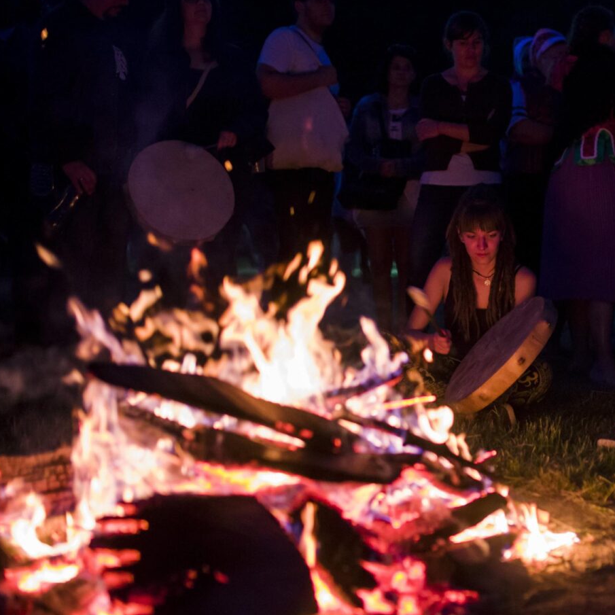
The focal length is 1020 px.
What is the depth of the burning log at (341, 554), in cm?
331.2
